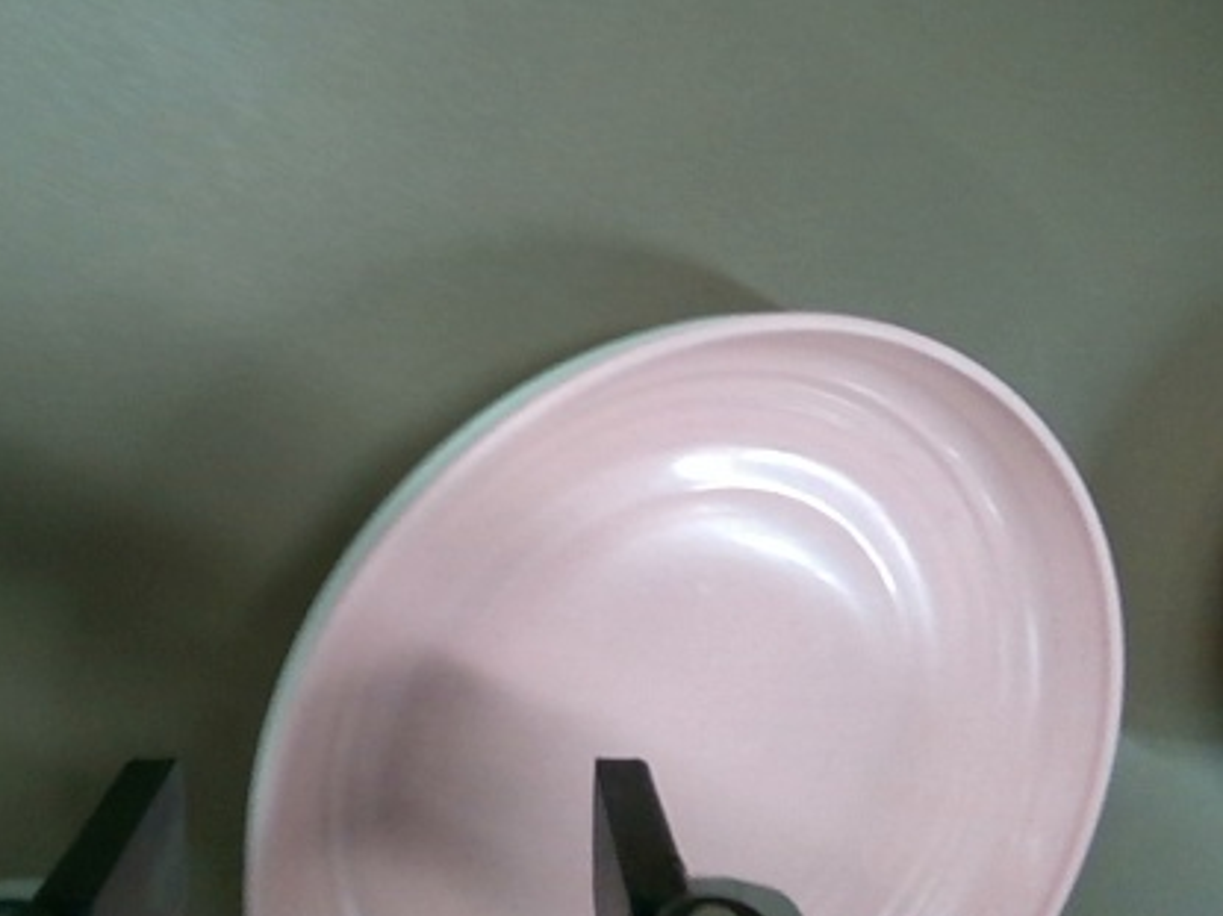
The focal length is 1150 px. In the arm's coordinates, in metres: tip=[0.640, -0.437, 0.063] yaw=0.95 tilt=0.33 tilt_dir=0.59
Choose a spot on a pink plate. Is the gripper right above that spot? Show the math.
Pink plate: pixel (779, 555)
Where the gripper would land: (321, 676)
Offset right in the image ≈ 0.101 m
Offset up in the image ≈ 0.007 m
Image right, in the arm's axes = (cos(yaw), sin(yaw)) = (cos(0.95), sin(0.95)) = (0.582, 0.813)
Image up, in the arm's axes = (-sin(yaw), cos(yaw)) = (-0.813, 0.582)
Move = offset right · image right + offset up · image up = 0.101 · (0.582, 0.813) + 0.007 · (-0.813, 0.582) = (0.053, 0.086) m
Target = tip + move = (0.640, -0.437) + (0.053, 0.086) = (0.693, -0.351) m
Distance to move = √(0.053² + 0.086²) = 0.101 m
Lined up (within 0.02 m)? 0.101 ≥ 0.02, so no
